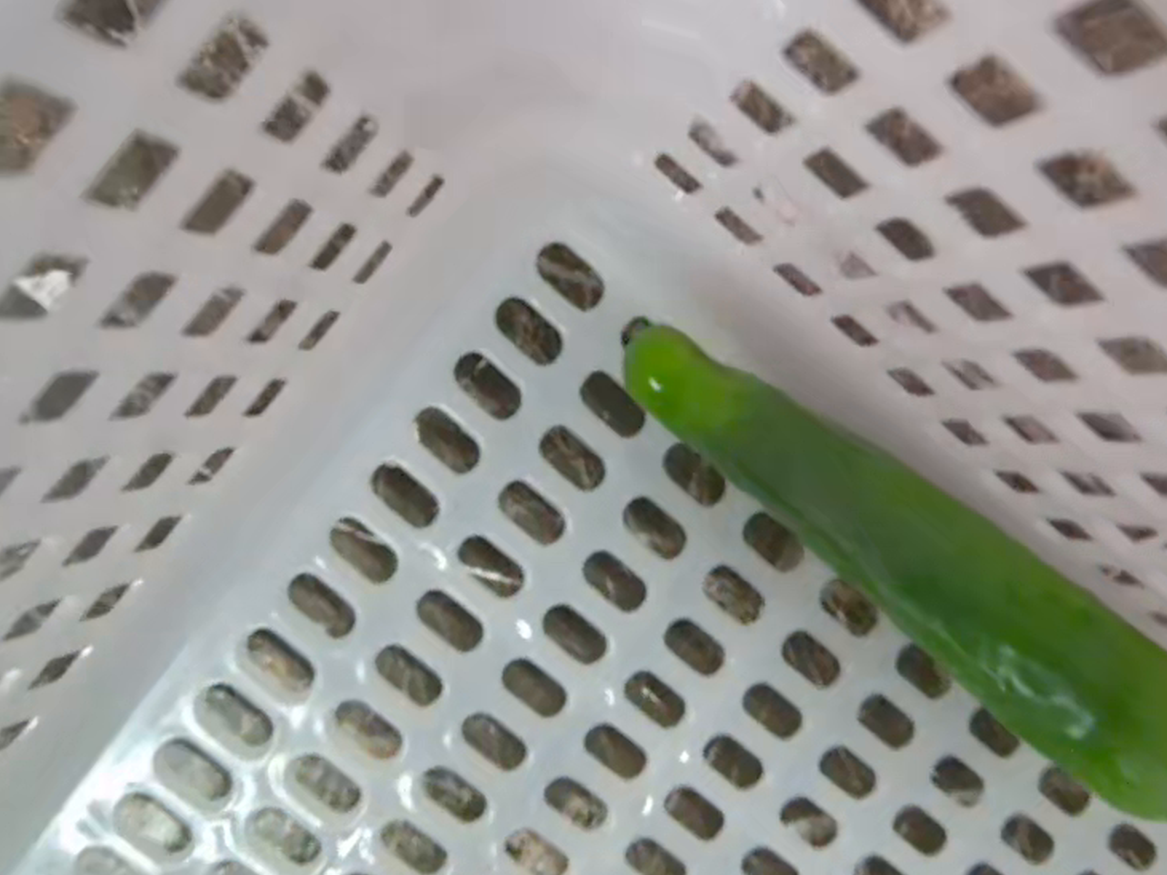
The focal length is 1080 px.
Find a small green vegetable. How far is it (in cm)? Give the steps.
Pixel: (926, 577)
Edges: (886, 612), (966, 505)
Apparent span = √((966 − 886)² + (612 − 505)²) = 134 px
Physical span ≈ 1.9 cm
Depth = focal length × physical span / apparent span = 1080 × 1.9 / 134 = 15.3 cm
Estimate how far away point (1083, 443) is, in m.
0.13
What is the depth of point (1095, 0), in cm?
7.2
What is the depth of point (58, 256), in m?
0.08
